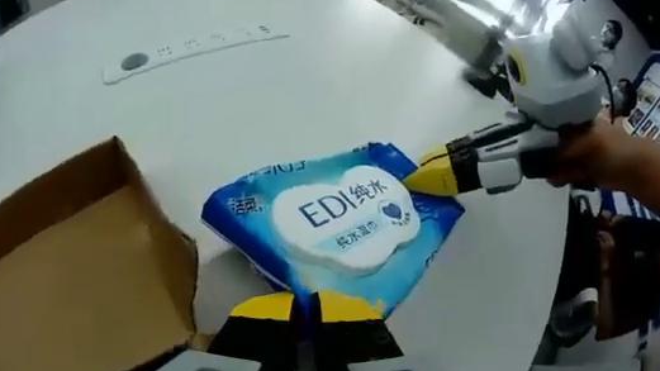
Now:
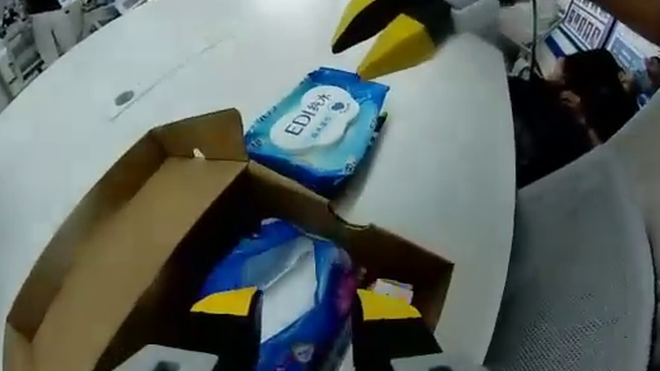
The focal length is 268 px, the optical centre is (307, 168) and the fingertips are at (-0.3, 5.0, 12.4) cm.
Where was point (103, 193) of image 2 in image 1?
[39, 195]
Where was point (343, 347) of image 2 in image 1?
out of view
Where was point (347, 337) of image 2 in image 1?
out of view
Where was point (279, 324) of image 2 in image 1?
out of view
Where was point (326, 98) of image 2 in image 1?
[379, 189]
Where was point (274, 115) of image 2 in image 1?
[295, 175]
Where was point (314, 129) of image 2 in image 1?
[346, 232]
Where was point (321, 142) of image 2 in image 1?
[346, 259]
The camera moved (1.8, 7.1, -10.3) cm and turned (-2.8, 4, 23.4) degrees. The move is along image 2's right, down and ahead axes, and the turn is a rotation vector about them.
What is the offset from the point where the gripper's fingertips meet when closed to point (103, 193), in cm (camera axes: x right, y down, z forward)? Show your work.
In image 1: (39, 195)
Lens distortion: too large to triangulate
Depth ≈ 21.4 cm
Right of the camera ≈ -20.9 cm
Down from the camera ≈ 2.5 cm
From the fingertips = (right, down, depth) - fingertips = (-20.9, 2.5, 21.4) - (-0.3, 5.0, 12.4) = (-20.6, -2.5, 9.0) cm
If I closed now, would that point be between the fingertips? no
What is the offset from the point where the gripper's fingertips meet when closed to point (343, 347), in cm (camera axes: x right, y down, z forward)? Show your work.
In image 1: out of view, so can't triangulate
Depth ≈ 14.7 cm
Right of the camera ≈ 2.4 cm
Down from the camera ≈ 11.9 cm
From the fingertips = (right, down, depth) - fingertips = (2.4, 11.9, 14.7) - (-0.3, 5.0, 12.4) = (2.7, 6.9, 2.3) cm
If I closed now, would that point be between the fingertips? no
